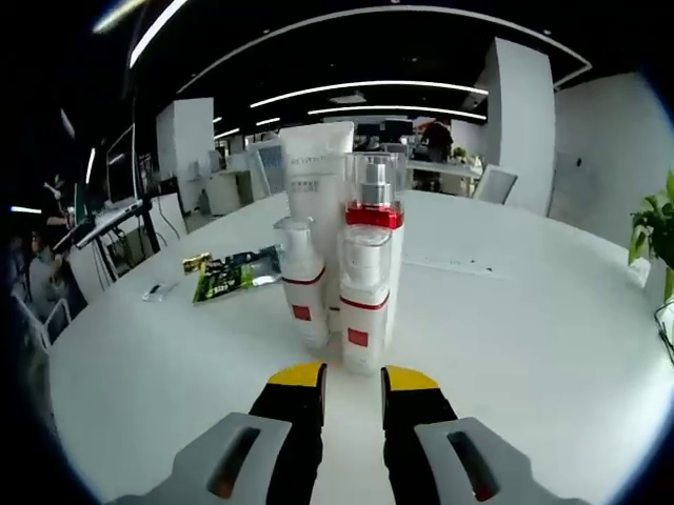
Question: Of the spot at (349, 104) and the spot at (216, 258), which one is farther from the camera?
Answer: spot at (349, 104)

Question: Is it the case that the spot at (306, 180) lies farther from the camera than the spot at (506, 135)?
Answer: nope

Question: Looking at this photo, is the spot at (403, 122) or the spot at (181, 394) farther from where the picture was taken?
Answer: spot at (403, 122)

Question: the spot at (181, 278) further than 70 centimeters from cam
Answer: nope

